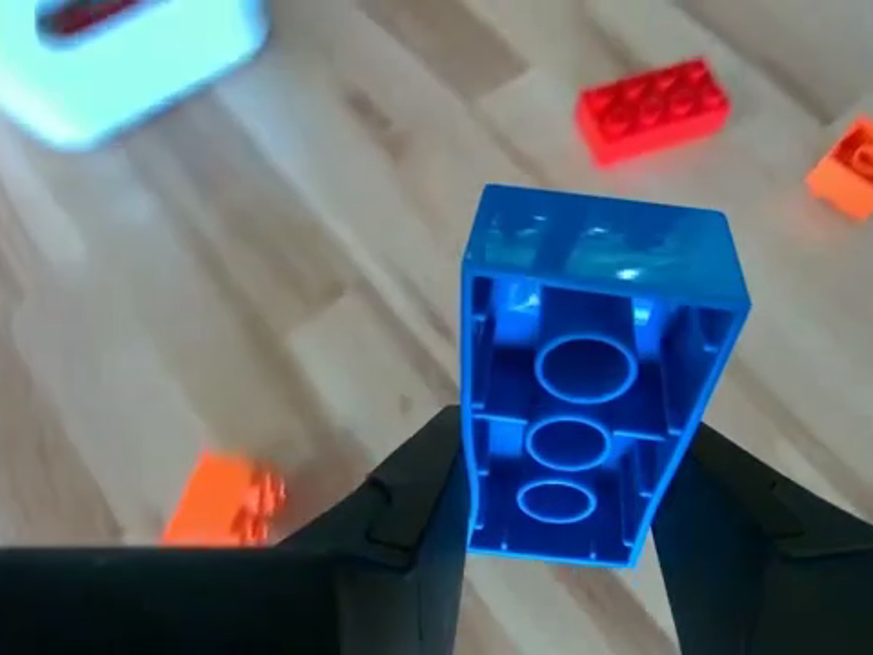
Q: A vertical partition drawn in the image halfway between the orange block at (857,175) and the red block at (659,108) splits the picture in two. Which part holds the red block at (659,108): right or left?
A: left
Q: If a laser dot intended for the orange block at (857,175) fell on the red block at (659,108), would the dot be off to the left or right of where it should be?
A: left
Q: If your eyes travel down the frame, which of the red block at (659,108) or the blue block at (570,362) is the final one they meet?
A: the blue block
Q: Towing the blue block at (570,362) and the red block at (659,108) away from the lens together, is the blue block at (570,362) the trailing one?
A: yes
